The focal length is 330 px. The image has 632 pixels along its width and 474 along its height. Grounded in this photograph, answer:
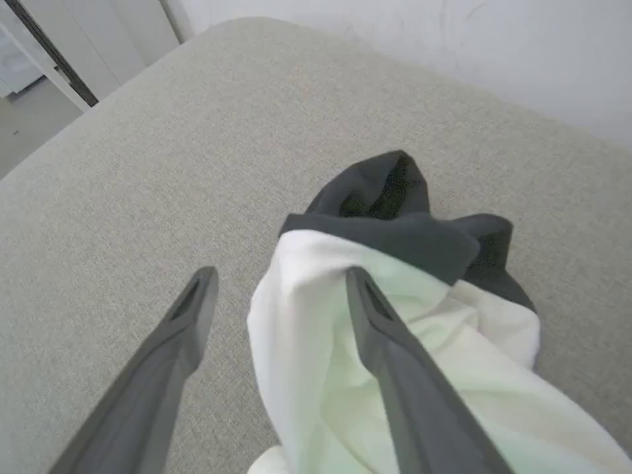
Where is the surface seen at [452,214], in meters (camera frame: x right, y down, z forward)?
(0.090, -0.015, 0.227)

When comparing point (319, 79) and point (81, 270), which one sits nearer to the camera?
point (81, 270)

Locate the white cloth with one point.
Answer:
(299, 329)

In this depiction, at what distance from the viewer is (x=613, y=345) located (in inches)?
6.99

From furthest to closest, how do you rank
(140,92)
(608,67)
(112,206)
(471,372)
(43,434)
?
(140,92) > (608,67) > (112,206) > (43,434) > (471,372)

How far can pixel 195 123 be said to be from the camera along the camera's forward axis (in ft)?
1.035

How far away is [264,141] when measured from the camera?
0.935ft

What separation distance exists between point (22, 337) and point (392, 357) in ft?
0.996

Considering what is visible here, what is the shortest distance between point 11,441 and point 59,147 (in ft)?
0.983

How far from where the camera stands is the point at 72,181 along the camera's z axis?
0.302m

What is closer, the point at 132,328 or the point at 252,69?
the point at 132,328

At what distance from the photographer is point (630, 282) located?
0.195 metres

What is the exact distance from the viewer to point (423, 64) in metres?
0.463

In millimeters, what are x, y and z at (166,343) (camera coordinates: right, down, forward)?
(-35, 25, 72)

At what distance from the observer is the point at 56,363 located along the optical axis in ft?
0.704

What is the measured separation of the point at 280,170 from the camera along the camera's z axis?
26.3 centimetres

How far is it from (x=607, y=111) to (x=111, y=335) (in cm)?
51.2

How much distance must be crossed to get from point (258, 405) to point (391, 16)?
0.491 m
